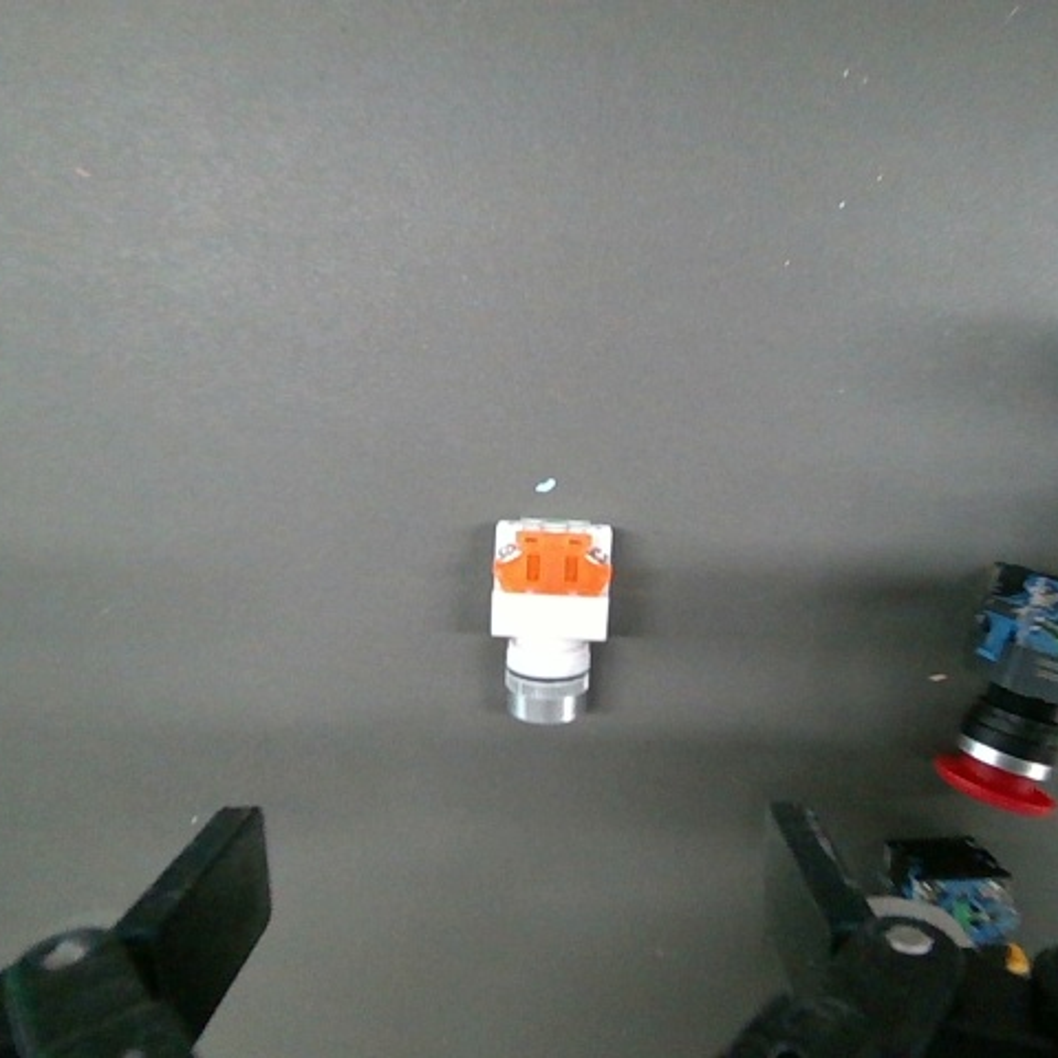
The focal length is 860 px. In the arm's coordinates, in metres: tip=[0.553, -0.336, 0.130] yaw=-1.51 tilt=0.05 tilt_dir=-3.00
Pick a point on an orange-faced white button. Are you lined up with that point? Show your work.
Orange-faced white button: at (549, 618)
Going straight down, the gripper lands at: (539, 685)
Gap right in the image ≈ 0.004 m
Gap up in the image ≈ 0.023 m
Image right, in the arm's axes = (cos(yaw), sin(yaw)) = (cos(-1.51), sin(-1.51)) = (0.061, -0.998)
Image up, in the arm's axes = (-sin(yaw), cos(yaw)) = (0.998, 0.061)
Move = gap right × image right + gap up × image up = 0.004 × (0.061, -0.998) + 0.023 × (0.998, 0.061) = (0.023, -0.003) m
Target = tip + move = (0.553, -0.336) + (0.023, -0.003) = (0.576, -0.339) m
Distance to move = √(0.023² + (-0.003)²) = 0.023 m
Lined up (within 0.02 m)? 0.023 ≥ 0.02, so no
